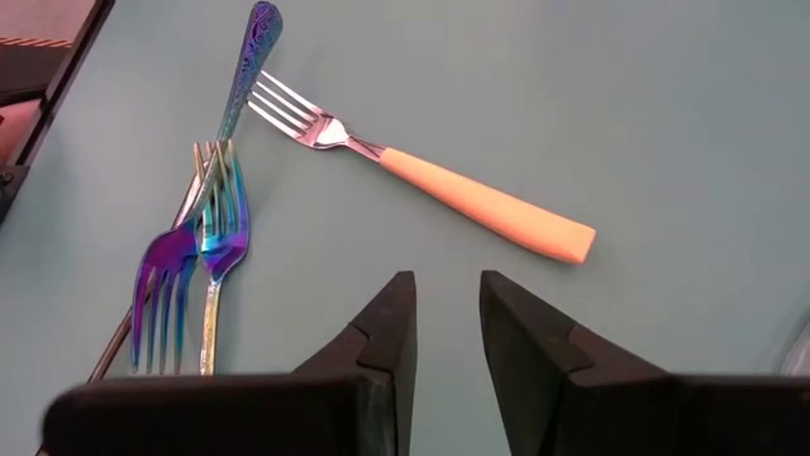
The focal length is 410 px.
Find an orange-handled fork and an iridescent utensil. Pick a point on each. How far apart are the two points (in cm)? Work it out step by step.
Orange-handled fork: pixel (535, 228), depth: about 18.8 cm
Iridescent utensil: pixel (225, 228), depth: about 21.1 cm
Offset in the image plane: about 15.2 cm
Depth offset = 21.1 - 18.8 = 2.3 cm
Straight-line distance = sqrt(offset in the image plane^2 + depth offset^2) = sqrt(15.2^2 + 2.3^2) = 15.4 cm
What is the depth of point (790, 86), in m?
0.22
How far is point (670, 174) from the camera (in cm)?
20.6
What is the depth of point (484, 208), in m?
0.20
